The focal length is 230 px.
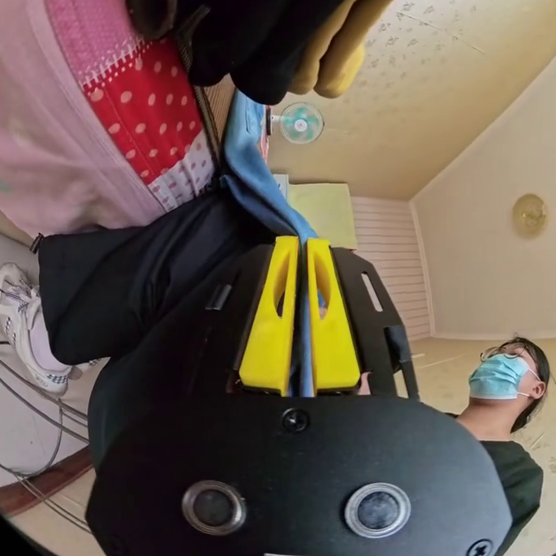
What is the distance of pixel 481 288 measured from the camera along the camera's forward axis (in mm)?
2541

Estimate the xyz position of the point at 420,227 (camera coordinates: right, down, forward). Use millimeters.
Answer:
(2820, -941, 3922)

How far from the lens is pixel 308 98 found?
1.872 metres

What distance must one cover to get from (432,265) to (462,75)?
10.750 ft

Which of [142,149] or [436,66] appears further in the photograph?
[436,66]

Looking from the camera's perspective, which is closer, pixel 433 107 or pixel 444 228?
pixel 433 107

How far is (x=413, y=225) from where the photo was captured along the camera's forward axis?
399.2 cm

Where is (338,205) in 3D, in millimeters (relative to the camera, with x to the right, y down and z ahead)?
(980, -1177, 3549)

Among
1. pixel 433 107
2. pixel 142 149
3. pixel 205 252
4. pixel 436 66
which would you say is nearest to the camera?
pixel 142 149

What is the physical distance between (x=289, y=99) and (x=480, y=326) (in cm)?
399.2

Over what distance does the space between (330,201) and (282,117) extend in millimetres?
1897

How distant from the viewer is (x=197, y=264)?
298mm

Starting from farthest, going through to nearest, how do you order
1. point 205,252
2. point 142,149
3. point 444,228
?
point 444,228 → point 205,252 → point 142,149

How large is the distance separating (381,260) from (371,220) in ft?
2.551

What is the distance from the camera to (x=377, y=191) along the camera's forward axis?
3.743 metres

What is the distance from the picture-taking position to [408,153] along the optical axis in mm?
2679

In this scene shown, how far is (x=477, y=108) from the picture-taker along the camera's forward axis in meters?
1.568

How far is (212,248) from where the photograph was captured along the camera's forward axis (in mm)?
308

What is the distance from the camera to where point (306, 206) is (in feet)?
11.491

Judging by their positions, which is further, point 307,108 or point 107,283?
point 307,108

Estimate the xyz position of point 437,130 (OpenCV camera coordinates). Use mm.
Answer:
(2077, -1895, 2108)

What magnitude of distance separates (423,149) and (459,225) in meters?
1.366

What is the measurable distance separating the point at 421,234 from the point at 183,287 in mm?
4733
